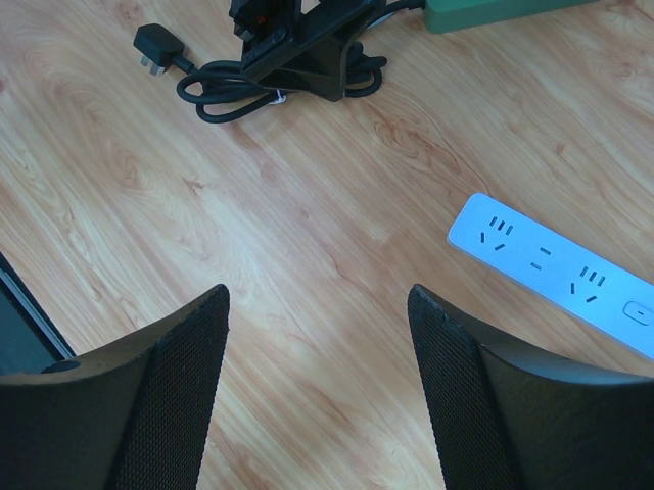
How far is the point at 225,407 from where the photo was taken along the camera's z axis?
1.155ft

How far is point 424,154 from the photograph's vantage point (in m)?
0.329

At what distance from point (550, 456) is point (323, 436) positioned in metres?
0.303

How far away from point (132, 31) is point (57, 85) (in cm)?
9.9

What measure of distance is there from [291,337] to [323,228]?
0.099 m

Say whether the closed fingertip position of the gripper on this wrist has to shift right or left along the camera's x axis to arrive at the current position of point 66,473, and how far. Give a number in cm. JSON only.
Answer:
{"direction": "left", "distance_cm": 3.8}

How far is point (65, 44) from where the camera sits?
1.341ft

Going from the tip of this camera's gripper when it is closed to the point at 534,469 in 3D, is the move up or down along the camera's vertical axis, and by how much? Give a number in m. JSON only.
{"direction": "down", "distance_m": 0.018}

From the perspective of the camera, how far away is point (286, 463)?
0.338 meters

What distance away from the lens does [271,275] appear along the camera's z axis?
0.350 metres

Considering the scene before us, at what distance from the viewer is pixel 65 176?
15.75 inches

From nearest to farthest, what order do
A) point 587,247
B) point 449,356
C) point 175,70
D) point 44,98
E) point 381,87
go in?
point 449,356 < point 587,247 < point 381,87 < point 175,70 < point 44,98

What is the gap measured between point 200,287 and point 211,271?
1.8 centimetres

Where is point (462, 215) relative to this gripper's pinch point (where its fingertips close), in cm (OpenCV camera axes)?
(10.5, -4.1, 14.5)

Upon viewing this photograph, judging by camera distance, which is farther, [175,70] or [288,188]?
[175,70]

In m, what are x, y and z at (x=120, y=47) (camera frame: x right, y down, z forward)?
(-0.205, -0.198, 0.395)

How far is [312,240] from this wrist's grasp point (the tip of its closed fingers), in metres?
0.197

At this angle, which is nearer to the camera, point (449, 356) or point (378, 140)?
point (449, 356)

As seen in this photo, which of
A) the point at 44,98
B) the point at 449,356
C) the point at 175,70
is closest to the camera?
the point at 449,356

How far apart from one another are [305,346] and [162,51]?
0.289 meters

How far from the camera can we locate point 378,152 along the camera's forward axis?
337 mm

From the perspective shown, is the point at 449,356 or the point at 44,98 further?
the point at 44,98

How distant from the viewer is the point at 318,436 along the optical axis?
33.4 centimetres

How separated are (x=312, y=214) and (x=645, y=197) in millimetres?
257

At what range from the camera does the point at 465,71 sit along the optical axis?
0.326 metres

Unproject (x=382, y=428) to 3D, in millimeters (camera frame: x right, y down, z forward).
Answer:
(49, 152, 324)

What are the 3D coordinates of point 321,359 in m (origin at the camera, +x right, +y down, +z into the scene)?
(-0.001, 0.099, 0.337)
